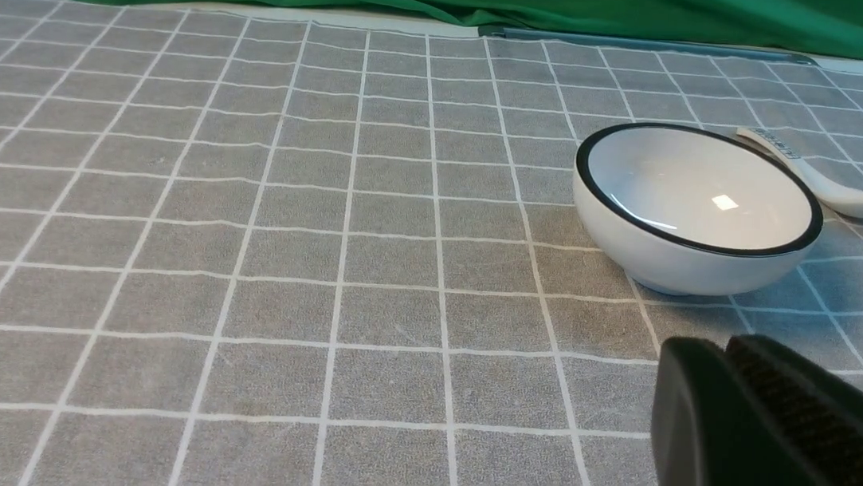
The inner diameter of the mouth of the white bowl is 105mm.
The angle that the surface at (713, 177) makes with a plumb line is 39 deg.
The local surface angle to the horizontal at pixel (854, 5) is 89 deg.
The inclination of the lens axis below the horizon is 38 deg.
